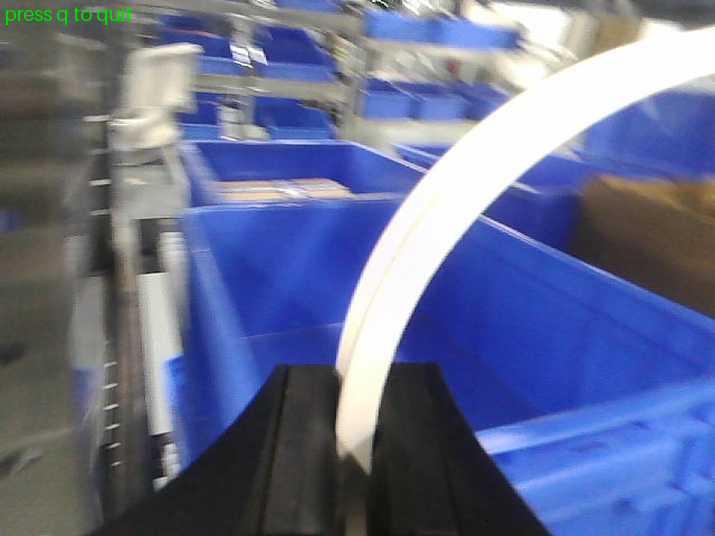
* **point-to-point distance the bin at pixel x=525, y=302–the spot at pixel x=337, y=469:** 0.468 meters.
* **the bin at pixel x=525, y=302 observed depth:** 0.527 meters.
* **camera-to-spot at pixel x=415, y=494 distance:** 0.077 meters.
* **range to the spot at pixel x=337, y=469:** 0.093 meters.
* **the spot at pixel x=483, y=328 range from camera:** 0.591 meters.
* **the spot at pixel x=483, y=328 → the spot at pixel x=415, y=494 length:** 0.536 meters.
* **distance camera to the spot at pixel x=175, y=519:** 0.070 meters.
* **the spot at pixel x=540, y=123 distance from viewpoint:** 0.099 meters.
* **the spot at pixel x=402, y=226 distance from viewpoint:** 0.109 meters.
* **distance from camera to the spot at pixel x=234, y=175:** 1.014 meters.
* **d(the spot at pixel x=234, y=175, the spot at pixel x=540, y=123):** 0.951 meters.
